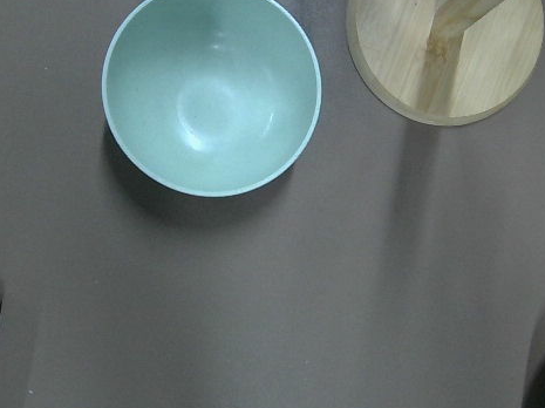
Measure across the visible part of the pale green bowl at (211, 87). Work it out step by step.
Physical span ~ 13.4 cm
Opposite edges: (101, 89), (321, 89)
Span in the image = 321 - 101 = 220 px
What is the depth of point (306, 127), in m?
0.340
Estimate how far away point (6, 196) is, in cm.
37.2
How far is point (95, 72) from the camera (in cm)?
38.0
